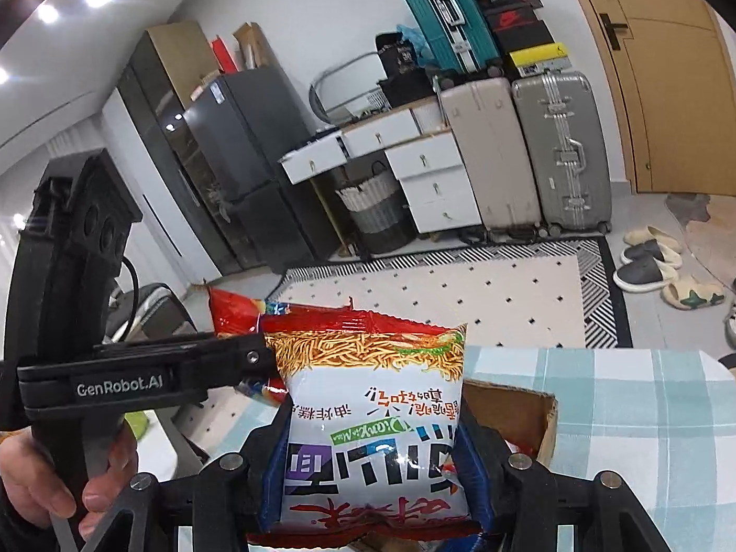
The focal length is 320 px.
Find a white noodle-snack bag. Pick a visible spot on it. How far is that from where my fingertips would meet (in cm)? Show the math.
Where the fingertips would meet: pixel (376, 410), depth: about 12.9 cm
White noodle-snack bag: pixel (372, 383), depth: about 8.6 cm
Ahead = object depth - fingertip depth = 8.6 - 12.9 = -4.3 cm
Right of the fingertips: about -0.1 cm
Down from the fingertips: about -2.0 cm
Straight-line distance = sqrt(ahead^2 + right^2 + down^2) = sqrt((-4.3)^2 + (-0.1)^2 + (-2.0)^2) = 4.7 cm
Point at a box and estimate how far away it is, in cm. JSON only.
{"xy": [523, 416], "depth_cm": 22.3}
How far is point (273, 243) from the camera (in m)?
2.151
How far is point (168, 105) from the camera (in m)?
1.671
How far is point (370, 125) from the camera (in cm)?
132.6
